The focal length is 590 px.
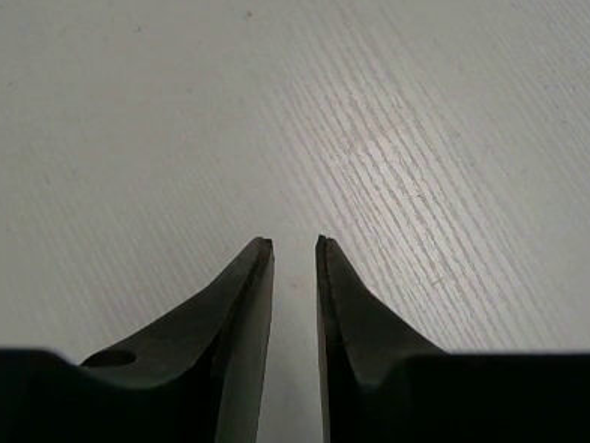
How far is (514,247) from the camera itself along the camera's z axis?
25.3 cm

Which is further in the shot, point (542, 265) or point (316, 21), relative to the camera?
point (316, 21)

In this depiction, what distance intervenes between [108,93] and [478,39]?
17.5 centimetres

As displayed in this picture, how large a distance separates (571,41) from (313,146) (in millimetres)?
130

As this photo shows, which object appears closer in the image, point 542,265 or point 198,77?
point 542,265

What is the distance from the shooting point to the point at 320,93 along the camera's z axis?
26.8 centimetres

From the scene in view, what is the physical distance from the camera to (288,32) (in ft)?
0.897

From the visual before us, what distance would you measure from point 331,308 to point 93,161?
203mm

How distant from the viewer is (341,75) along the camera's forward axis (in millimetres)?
269

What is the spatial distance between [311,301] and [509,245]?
89 mm

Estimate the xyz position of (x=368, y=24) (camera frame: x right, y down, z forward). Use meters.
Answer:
(0.035, -0.093, 0.271)

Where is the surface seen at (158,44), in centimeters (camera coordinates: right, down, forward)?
(-6.5, -8.4, 27.7)

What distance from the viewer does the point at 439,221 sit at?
0.257 m

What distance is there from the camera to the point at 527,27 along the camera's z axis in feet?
0.870

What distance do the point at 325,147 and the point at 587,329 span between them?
0.137m

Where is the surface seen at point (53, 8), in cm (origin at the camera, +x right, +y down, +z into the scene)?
(-11.8, -10.4, 28.4)

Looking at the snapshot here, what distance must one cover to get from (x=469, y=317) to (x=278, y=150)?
0.111 metres

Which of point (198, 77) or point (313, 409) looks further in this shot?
point (198, 77)

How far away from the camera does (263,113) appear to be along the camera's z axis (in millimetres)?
269

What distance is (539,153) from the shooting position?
257mm

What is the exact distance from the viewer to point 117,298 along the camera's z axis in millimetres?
263
